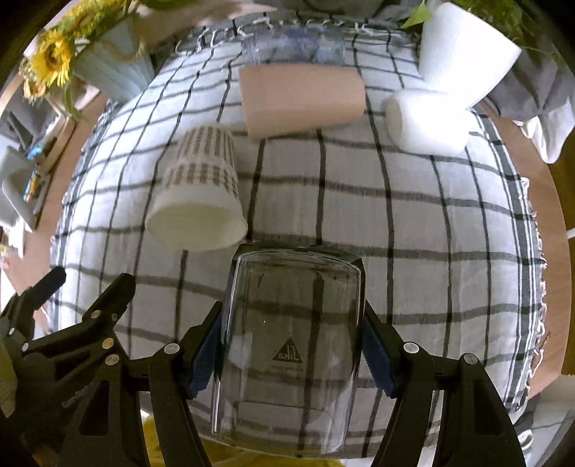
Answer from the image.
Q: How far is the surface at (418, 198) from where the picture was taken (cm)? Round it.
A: about 17 cm
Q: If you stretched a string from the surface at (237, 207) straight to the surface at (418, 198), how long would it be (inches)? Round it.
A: about 6 in
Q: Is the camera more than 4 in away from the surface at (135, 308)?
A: yes
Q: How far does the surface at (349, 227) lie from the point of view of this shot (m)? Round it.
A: about 0.17 m
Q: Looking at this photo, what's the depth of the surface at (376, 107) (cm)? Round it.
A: about 20 cm
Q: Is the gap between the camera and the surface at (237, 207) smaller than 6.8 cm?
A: no
